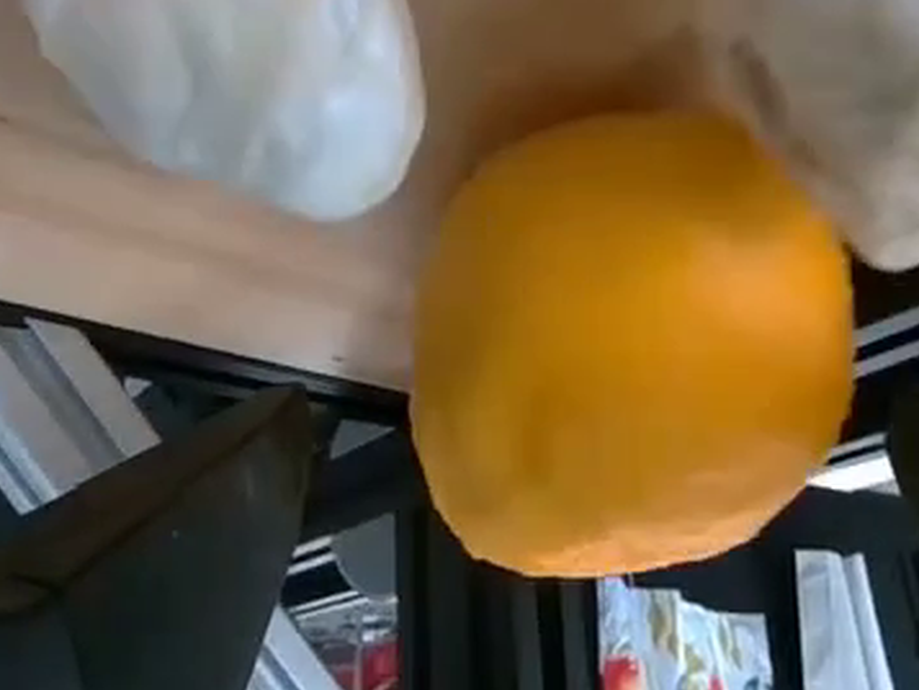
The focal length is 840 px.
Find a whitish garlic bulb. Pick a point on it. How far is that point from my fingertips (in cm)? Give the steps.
Where the fingertips would meet: pixel (624, 419), depth: about 10.9 cm
Whitish garlic bulb: pixel (217, 6), depth: about 6.1 cm
Forward = object depth - fingertip depth = 6.1 - 10.9 = -4.8 cm
Right of the fingertips: about -3.4 cm
Down from the fingertips: about -3.8 cm
Straight-line distance = sqrt(forward^2 + right^2 + down^2) = sqrt((-4.8)^2 + (-3.4)^2 + (-3.8)^2) = 7.0 cm
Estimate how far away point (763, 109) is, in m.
0.07
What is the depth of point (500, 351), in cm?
9.0
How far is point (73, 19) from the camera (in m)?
0.06
